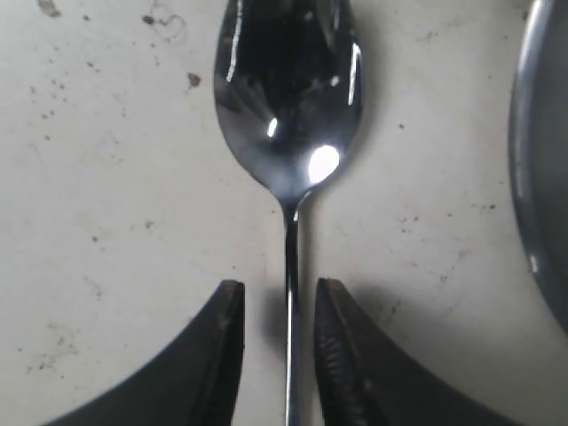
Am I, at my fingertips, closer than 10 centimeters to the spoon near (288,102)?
Yes
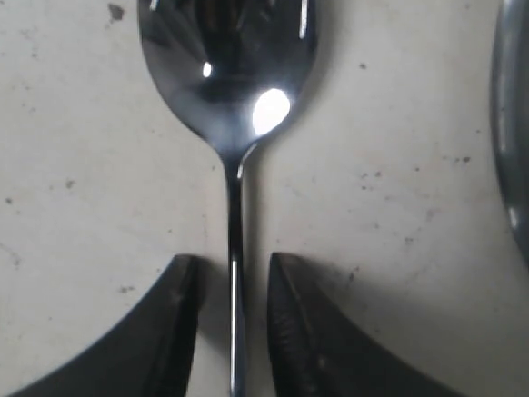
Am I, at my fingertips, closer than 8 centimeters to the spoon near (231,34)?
Yes
